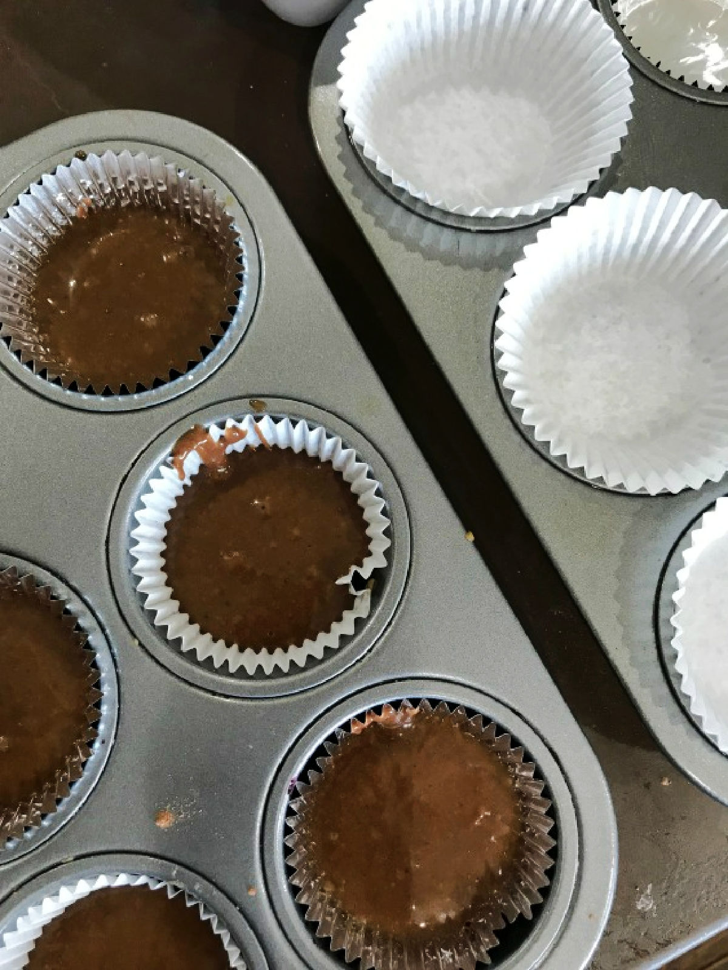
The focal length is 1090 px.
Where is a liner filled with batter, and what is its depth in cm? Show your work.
Position in the image: (260, 543)
Edge pixels: (179, 644), (342, 442)
Size in pixels = √((342 − 179)² + (644 − 442)²) = 260 px
True size ≈ 6.3 cm
Distance from the camera = focal length × true size ÷ size in pixels = 1090 × 6.3 ÷ 260 = 26.4 cm
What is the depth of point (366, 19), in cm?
26.5
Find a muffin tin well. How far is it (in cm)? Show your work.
Position in the image: (313, 666)
Edge pixels: (111, 571), (409, 550)
Size in pixels = √((409 − 111)² + (571 − 550)²) = 299 px
True size ≈ 7.0 cm
Distance from the camera = focal length × true size ÷ size in pixels = 1090 × 7.0 ÷ 299 = 25.5 cm
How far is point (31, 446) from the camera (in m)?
0.26
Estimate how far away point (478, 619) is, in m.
0.25
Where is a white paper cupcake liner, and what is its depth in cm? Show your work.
Position in the image: (158, 532)
Edge pixels: (155, 623), (364, 463)
Size in pixels = √((364 − 155)² + (623 − 463)²) = 263 px
True size ≈ 6.3 cm
Distance from the camera = focal length × true size ÷ size in pixels = 1090 × 6.3 ÷ 263 = 26.1 cm
